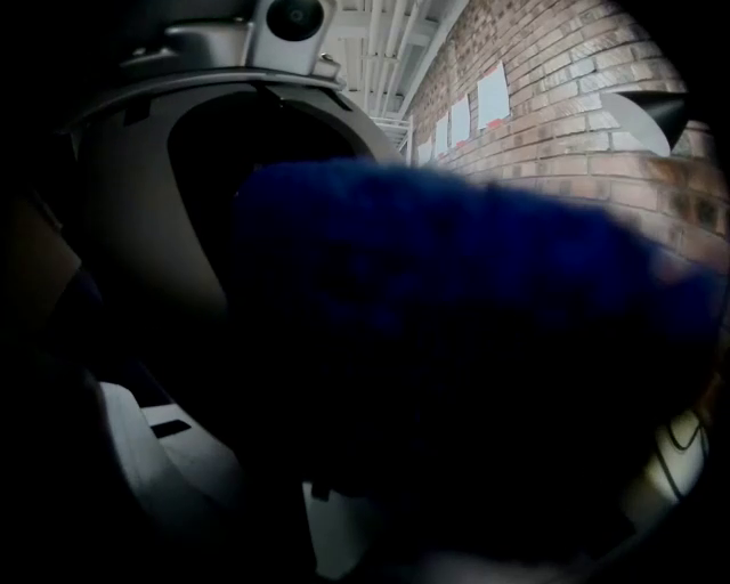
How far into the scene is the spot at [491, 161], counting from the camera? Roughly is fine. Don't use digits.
Fifty-two centimetres
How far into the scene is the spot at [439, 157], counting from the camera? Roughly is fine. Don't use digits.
Ninety-five centimetres
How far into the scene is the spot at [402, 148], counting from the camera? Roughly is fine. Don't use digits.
One hundred seventy-four centimetres
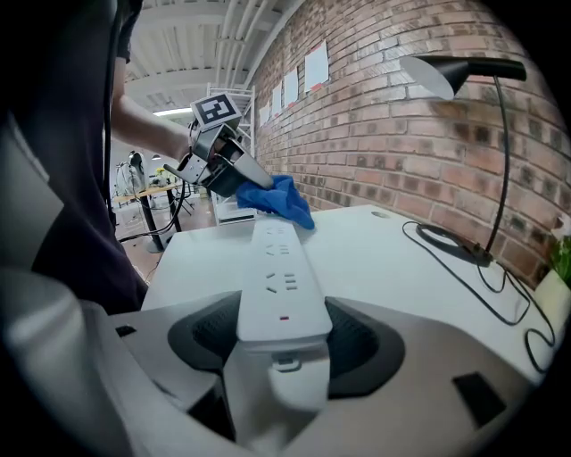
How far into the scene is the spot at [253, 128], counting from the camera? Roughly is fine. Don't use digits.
One hundred fifty-three centimetres
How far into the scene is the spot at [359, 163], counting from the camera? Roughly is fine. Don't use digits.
Forty-six centimetres
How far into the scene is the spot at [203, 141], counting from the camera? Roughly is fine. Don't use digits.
Fifteen centimetres
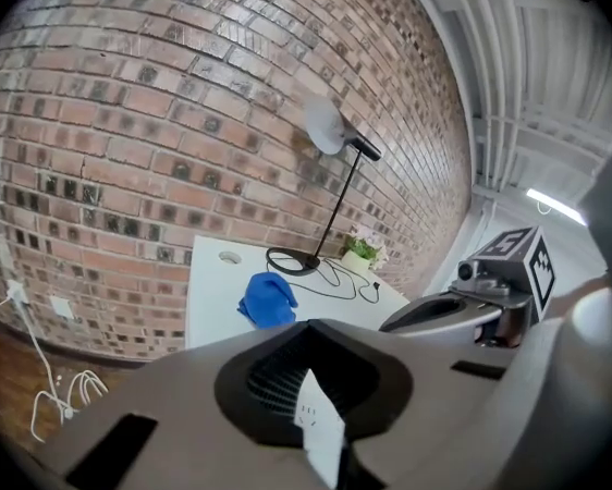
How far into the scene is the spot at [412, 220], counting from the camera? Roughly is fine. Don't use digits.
One hundred five centimetres
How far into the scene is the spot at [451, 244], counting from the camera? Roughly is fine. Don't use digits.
Two hundred sixty-four centimetres
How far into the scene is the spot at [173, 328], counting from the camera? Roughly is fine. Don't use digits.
Forty-nine centimetres
